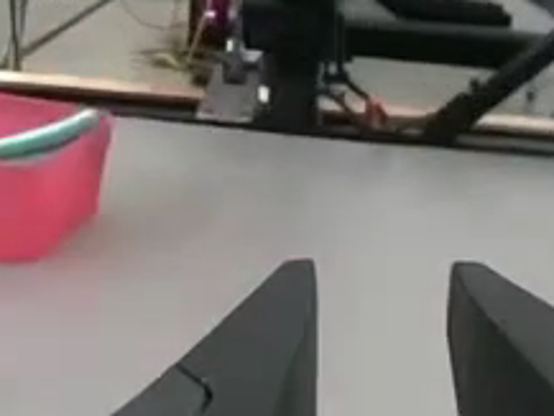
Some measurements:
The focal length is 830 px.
Pick the nearer of pixel (x=269, y=401) and pixel (x=407, y=3).
Pixel (x=269, y=401).
Range to pixel (x=499, y=340) (millimeters)?
About 85 mm.
At what distance from the camera does pixel (x=351, y=269) appear (millimeters)?
About 537 mm.
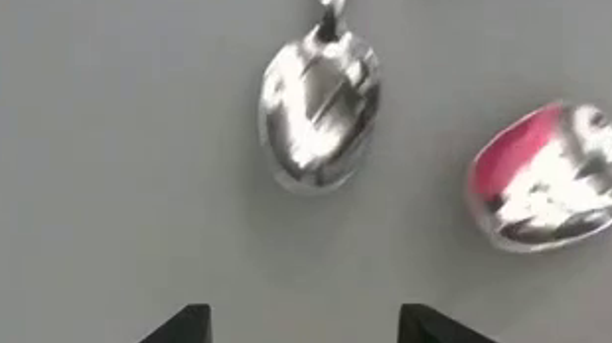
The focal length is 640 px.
Range to pixel (x=439, y=28) (millimeters)?
About 223 mm.
At what distance from the camera does pixel (x=376, y=150) appear (millimeters)?
About 216 mm.
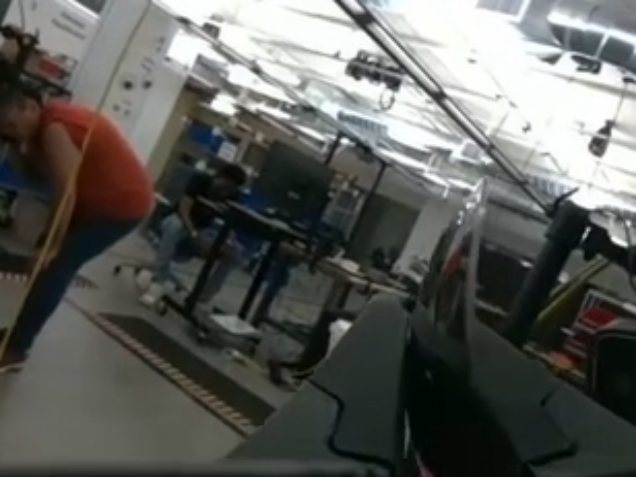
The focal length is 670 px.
Range to pixel (x=444, y=60) (millimeters)?
About 5273 mm.
At what distance from the camera does pixel (x=147, y=306) appear (millimeters)?
About 4871 mm.
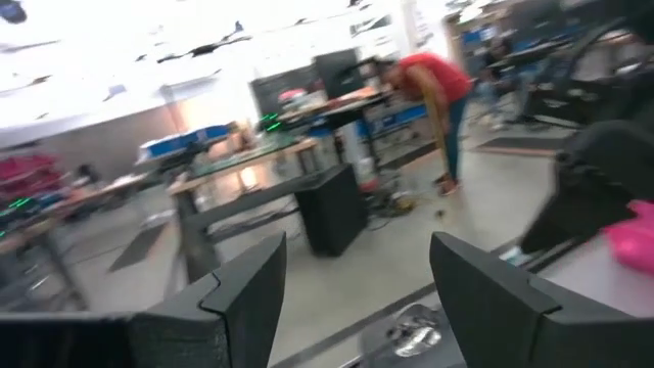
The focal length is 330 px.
Range to pixel (x=189, y=270) (millimeters)?
About 2708 mm.
At what distance from the camera does pixel (x=16, y=120) appear (millimeters)?
About 4006 mm.
